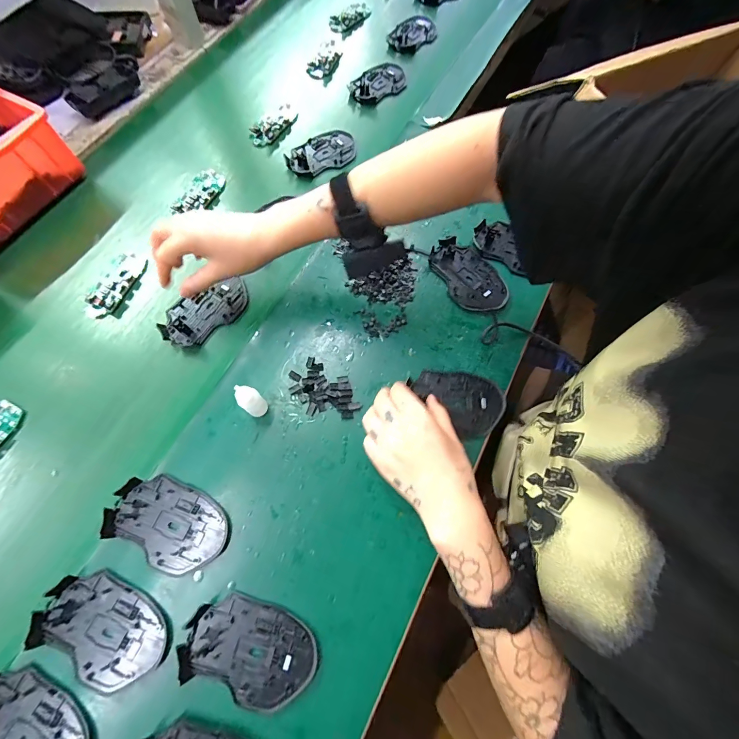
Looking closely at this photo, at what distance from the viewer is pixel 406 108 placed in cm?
56.6

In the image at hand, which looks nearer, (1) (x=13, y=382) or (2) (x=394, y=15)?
(1) (x=13, y=382)

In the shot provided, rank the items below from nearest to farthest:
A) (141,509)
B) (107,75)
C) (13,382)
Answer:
(141,509) < (13,382) < (107,75)

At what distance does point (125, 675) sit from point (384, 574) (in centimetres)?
23.9

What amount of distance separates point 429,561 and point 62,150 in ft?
2.25

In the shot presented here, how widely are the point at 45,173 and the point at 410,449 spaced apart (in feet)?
1.96

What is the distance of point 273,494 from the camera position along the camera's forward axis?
356mm

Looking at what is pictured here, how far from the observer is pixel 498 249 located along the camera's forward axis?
46.2cm

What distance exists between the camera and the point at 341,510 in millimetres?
353

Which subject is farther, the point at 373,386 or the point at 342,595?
the point at 373,386

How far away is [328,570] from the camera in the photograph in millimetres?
333

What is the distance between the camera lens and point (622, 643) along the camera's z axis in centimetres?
19.1

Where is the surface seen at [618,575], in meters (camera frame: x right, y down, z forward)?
(0.148, 0.122, 0.201)

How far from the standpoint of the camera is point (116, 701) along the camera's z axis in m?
0.29

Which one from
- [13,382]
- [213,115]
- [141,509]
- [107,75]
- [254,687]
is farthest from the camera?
[213,115]

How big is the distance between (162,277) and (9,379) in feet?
0.75

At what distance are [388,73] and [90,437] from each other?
0.72m

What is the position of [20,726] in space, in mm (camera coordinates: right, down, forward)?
(-290, 296, 282)

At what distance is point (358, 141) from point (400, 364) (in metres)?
0.38

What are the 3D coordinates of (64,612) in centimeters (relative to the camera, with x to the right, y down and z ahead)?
(-27.7, 22.1, 30.8)

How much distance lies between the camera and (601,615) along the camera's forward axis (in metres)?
0.21

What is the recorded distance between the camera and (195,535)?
334 mm

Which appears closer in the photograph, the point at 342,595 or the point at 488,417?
the point at 342,595
